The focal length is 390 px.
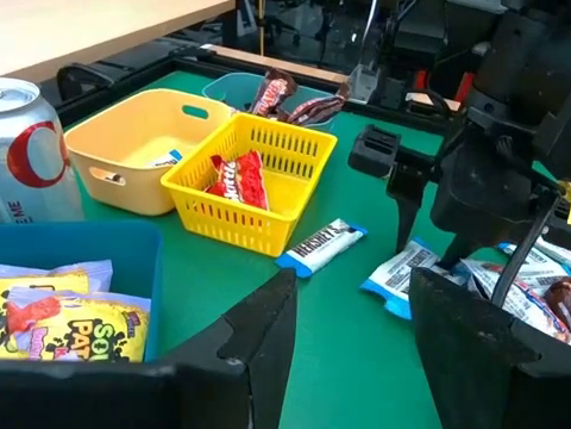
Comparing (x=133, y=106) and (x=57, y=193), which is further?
(x=133, y=106)

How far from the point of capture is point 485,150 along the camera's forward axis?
235 mm

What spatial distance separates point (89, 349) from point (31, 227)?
0.08 m

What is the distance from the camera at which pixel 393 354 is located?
0.27 metres

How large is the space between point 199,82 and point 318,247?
40.2 cm

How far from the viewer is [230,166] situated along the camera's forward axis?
358mm

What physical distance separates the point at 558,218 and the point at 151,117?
400 millimetres

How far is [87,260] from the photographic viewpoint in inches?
10.17

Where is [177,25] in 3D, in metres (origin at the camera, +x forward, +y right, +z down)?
(0.868, -0.238, -0.420)

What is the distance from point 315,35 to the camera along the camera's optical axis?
3224mm

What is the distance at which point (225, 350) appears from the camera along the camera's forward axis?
0.202 feet

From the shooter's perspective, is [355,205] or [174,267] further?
[355,205]

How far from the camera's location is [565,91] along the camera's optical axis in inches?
6.70

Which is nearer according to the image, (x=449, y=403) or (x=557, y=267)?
(x=449, y=403)

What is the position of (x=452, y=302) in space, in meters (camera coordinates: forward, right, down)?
(0.078, 0.035, 0.018)

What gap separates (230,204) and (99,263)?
0.10 m

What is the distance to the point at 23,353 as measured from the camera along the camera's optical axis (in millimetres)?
212

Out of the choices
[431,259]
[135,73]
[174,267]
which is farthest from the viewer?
[135,73]

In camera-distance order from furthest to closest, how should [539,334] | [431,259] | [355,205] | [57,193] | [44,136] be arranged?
[355,205] > [431,259] > [57,193] > [44,136] > [539,334]

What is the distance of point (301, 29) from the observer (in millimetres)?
3244

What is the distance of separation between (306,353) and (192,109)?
1.099ft

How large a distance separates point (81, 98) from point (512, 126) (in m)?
0.50

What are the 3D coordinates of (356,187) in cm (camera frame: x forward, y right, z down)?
(43.1, 8.0, -3.0)
